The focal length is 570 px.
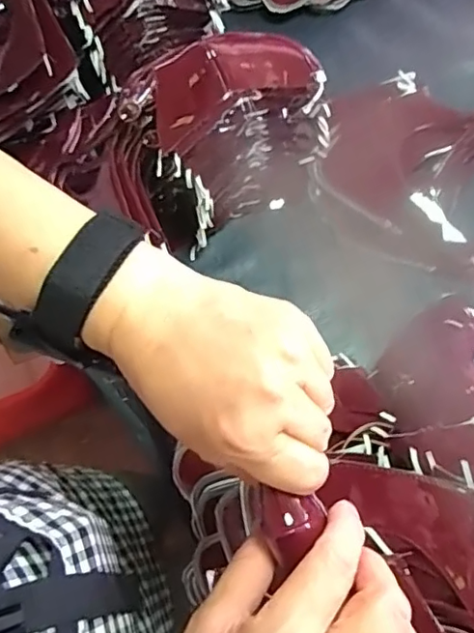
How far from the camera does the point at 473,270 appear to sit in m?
0.567

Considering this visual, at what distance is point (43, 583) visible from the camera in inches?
15.50

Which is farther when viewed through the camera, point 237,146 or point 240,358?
point 237,146

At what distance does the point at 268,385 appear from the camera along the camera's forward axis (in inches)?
9.18

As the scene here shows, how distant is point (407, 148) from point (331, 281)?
162mm

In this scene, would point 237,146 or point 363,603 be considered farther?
point 237,146

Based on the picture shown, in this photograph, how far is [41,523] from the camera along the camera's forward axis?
1.454ft

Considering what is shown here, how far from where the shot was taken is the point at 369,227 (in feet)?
1.941

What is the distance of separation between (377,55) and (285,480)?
0.589 metres

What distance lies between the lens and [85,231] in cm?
26.1

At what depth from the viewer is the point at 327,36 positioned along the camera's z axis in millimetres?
688

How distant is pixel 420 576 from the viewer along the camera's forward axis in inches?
14.90

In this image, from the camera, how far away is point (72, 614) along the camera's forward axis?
40.3 cm

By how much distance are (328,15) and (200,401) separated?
2.061 feet

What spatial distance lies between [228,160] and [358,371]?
231 mm

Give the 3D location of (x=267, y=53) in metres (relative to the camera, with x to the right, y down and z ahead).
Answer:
(0.027, -0.210, 0.456)

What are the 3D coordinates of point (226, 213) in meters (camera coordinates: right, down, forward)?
(-0.008, -0.106, 0.582)

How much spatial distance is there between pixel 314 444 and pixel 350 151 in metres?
0.421

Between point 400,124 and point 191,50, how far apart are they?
0.260 m

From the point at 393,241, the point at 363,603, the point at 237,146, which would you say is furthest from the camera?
the point at 393,241

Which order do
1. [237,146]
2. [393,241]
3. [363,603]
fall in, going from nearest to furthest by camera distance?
1. [363,603]
2. [237,146]
3. [393,241]

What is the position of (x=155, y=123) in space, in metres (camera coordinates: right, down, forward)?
(-0.064, -0.156, 0.465)
